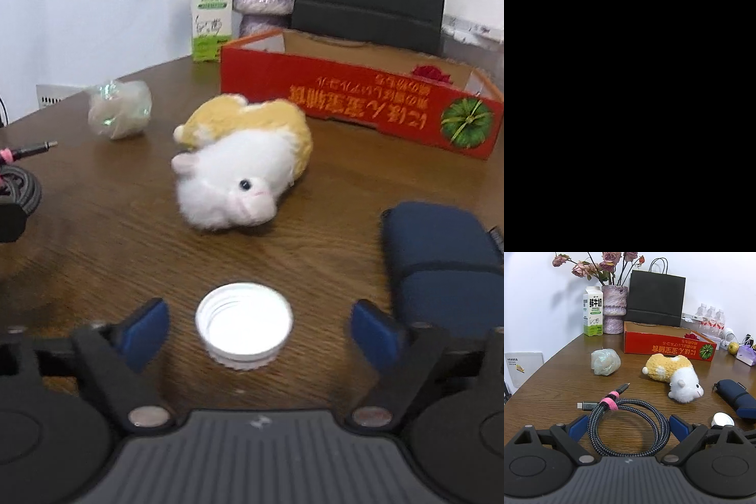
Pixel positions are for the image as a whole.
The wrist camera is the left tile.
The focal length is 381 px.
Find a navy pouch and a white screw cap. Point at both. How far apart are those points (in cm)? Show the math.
Navy pouch: pixel (450, 270), depth ≈ 17.3 cm
White screw cap: pixel (243, 322), depth ≈ 15.9 cm
Difference across the image ≈ 10.4 cm
Depth difference = 17.3 - 15.9 = 1.4 cm
Straight-line distance = √(difference across the image² + depth difference²) = √(10.4² + 1.4²) = 10.5 cm
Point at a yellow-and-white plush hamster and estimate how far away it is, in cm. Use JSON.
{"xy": [246, 164], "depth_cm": 22.1}
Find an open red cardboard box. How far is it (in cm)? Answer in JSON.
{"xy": [357, 98], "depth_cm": 38.7}
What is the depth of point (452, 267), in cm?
17.5
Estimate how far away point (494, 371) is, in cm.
6.5
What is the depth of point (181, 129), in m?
0.30
